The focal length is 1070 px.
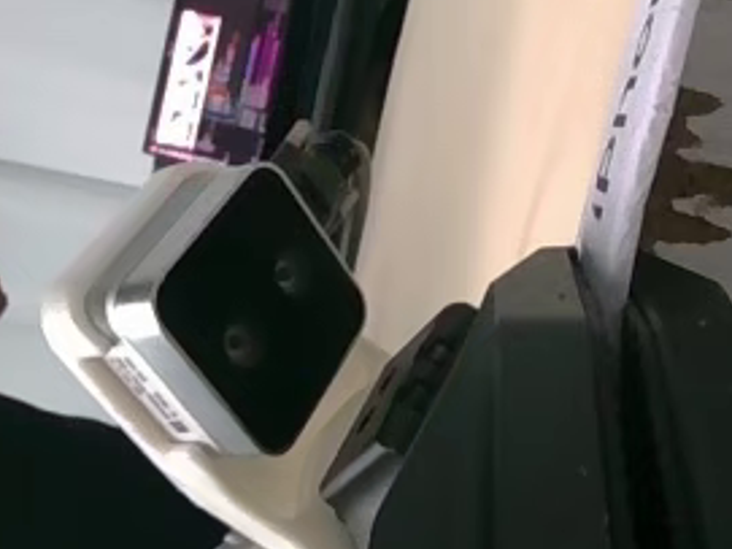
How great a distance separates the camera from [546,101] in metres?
0.55

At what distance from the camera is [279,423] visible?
0.20 m

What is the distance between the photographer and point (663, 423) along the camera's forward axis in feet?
0.23

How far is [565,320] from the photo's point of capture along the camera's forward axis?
7.6 cm

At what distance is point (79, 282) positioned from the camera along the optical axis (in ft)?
0.62

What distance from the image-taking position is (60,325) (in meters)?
0.19

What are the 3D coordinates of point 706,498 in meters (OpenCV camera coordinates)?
(0.021, 0.014, 0.064)

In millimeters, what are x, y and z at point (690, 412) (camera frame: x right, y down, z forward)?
(21, 9, 68)

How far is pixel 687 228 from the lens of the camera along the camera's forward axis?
10.8cm

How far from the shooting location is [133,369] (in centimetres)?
18.6

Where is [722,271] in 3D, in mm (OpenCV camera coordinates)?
(37, 0, 109)

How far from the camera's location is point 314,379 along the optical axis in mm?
204
